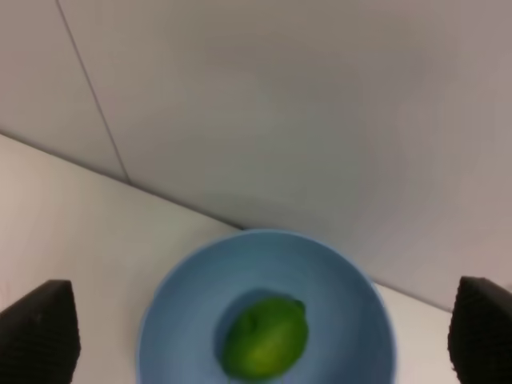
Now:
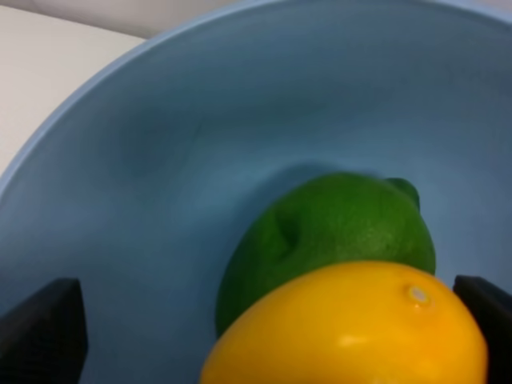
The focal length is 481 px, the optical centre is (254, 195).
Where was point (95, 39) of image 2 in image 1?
[178, 203]
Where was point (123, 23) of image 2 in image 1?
[196, 200]
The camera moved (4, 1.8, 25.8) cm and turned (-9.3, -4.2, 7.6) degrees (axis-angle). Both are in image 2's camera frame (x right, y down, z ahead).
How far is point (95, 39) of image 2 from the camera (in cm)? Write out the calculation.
Match in image 1: (178, 203)
Lens distortion: small
Corrected for the turn = (178, 203) rotated by (9.3, 4.2, -7.6) degrees = (210, 133)
Parallax in x = 210 − 95 = 115 px
Pixels from centre = 210 − 254 = -44 px
Depth = (focal length × move right − pixels from centre × move ahead) ÷ parallax = (481 × 4 − (-44) × 25.8) ÷ 115 = (1924 − (-1135.2)) ÷ 115 = 3059.2 ÷ 115 = 26.6 cm
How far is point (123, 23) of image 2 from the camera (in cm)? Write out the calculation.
Match in image 1: (196, 200)
Lens distortion: small
Corrected for the turn = (196, 200) rotated by (9.3, 4.2, -7.6) degrees = (227, 127)
Parallax in x = 227 − 123 = 104 px
Pixels from centre = 227 − 254 = -27 px
Depth = (focal length × move right − pixels from centre × move ahead) ÷ parallax = (481 × 4 − (-27) × 25.8) ÷ 104 = (1924 − (-696.6)) ÷ 104 = 2620.6 ÷ 104 = 25.2 cm
